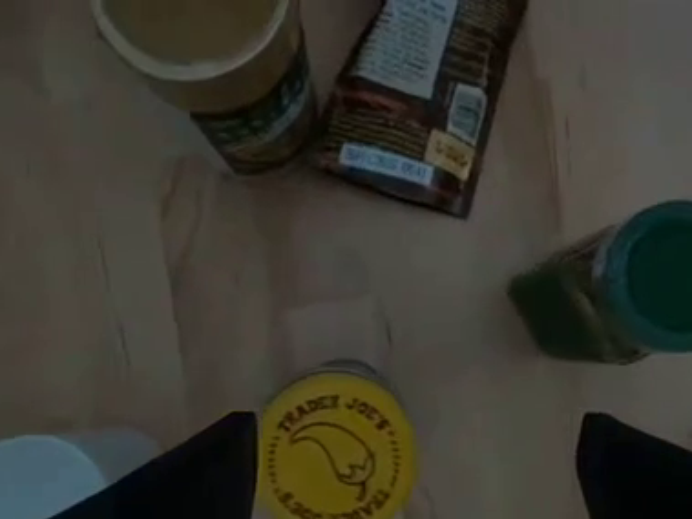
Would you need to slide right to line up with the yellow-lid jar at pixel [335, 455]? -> No.
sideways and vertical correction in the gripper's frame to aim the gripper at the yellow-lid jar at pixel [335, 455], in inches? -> It's 0.8in left and 1.4in down.
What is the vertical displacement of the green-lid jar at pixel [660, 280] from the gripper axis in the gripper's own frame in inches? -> Target offset 0.4in up.
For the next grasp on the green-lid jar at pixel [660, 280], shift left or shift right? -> right
